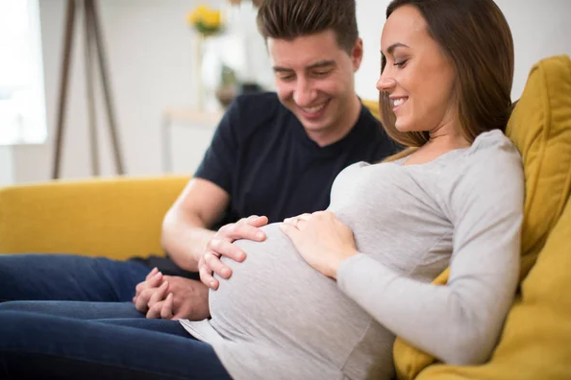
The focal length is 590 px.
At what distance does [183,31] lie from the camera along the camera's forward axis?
4035 millimetres

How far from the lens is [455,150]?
1018 millimetres

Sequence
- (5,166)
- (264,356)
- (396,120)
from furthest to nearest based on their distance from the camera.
(5,166) → (396,120) → (264,356)

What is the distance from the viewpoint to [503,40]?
975mm

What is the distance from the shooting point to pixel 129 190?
176cm

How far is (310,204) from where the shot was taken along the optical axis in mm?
1480

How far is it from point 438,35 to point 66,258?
105 cm

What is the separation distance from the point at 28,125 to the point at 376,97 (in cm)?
272

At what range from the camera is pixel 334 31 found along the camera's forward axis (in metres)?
1.46

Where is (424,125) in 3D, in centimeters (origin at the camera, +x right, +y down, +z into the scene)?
(25, -12, 105)

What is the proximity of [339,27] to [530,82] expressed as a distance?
0.61 metres

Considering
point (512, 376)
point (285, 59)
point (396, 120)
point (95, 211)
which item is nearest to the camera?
point (512, 376)

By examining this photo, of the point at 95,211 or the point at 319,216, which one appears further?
the point at 95,211

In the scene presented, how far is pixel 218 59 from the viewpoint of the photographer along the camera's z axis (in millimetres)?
3061

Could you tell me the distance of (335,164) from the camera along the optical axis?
1.49m

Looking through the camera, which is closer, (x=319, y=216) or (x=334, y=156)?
(x=319, y=216)

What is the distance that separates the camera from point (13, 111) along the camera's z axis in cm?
374

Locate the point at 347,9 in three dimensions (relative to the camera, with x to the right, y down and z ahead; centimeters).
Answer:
(16, -46, 149)

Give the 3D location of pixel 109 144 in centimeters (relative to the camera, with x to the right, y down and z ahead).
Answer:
(-120, -31, 401)

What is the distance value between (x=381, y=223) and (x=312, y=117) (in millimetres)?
569

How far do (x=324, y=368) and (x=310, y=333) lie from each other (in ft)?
0.19

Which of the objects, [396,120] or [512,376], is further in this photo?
[396,120]

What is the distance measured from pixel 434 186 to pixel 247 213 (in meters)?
0.71
